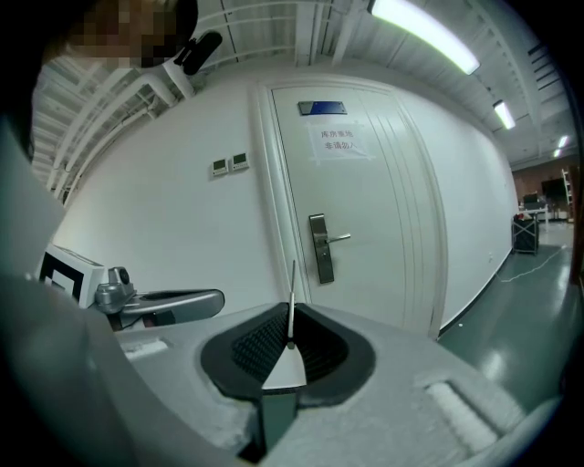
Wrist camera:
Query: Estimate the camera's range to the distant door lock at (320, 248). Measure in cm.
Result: I'd say 62.8 centimeters.
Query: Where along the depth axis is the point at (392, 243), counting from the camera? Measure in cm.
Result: The point at (392, 243) sits about 64.2 centimeters away.
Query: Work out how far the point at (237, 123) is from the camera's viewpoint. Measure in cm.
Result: 61.4 centimeters from the camera.
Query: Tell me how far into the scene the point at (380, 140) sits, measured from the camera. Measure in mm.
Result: It's about 636 millimeters away.
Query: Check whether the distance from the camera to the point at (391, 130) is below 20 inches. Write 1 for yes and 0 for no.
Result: 0
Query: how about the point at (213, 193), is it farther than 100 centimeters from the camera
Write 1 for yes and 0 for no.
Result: 0
